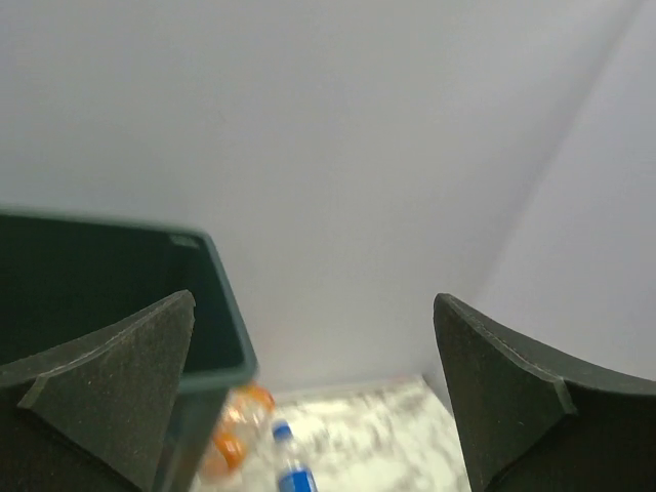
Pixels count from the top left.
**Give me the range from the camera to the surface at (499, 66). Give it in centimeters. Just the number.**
60.6

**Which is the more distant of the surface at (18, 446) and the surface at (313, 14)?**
surface at (313, 14)

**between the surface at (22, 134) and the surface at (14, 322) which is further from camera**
surface at (14, 322)

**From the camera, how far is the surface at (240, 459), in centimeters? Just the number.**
58.4

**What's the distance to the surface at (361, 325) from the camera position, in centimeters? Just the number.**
78.1

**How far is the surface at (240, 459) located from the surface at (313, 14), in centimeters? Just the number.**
60.2

